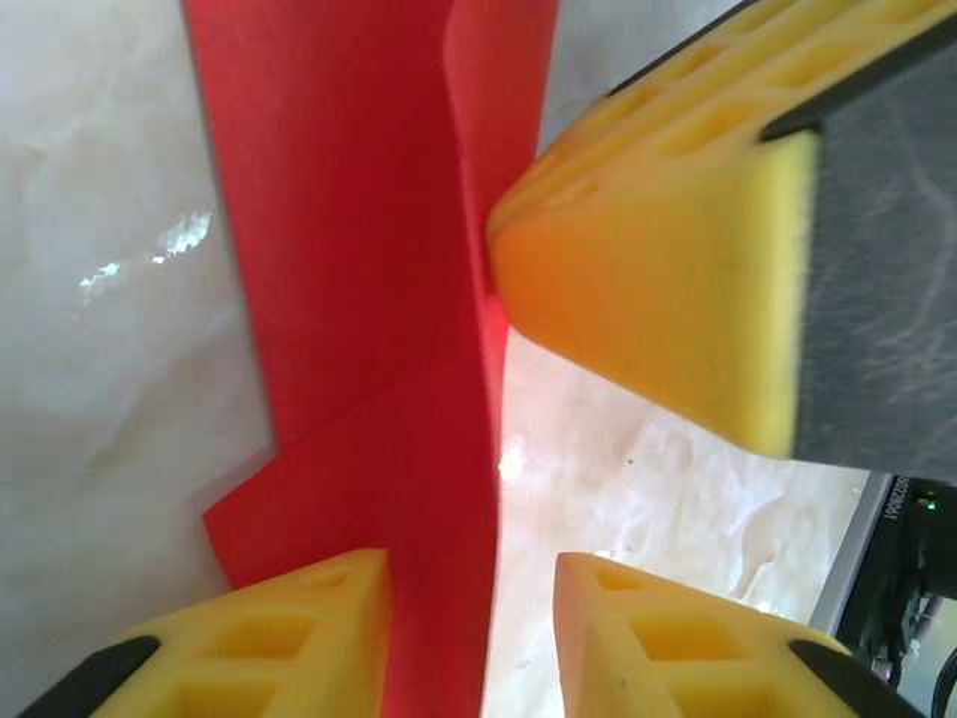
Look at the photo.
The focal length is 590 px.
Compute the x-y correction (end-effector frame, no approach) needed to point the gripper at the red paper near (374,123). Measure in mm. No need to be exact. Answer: Adjust 16 millimeters left and 65 millimeters up.
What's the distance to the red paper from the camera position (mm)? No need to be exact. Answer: About 92 millimeters from the camera.
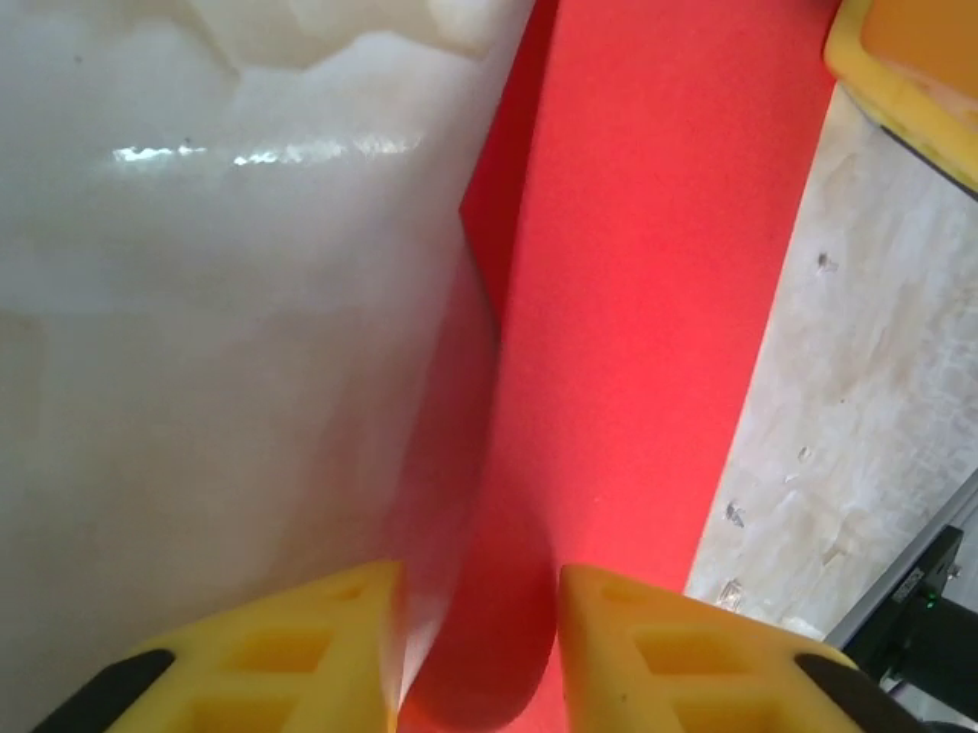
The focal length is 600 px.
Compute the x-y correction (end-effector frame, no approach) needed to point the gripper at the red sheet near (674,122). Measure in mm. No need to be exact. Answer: Adjust 35 millimeters right and 65 millimeters up.
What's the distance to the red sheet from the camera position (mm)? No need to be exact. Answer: About 110 millimeters from the camera.
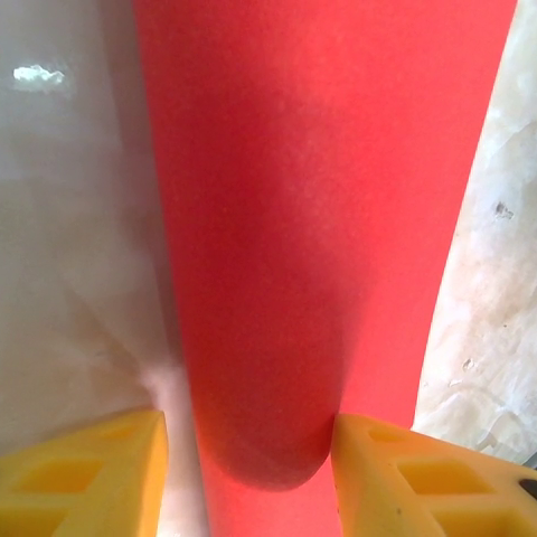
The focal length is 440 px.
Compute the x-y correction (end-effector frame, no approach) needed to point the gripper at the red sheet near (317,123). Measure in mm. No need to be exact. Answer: Adjust 11 millimeters right and 62 millimeters up.
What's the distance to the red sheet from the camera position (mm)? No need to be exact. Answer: About 76 millimeters from the camera.
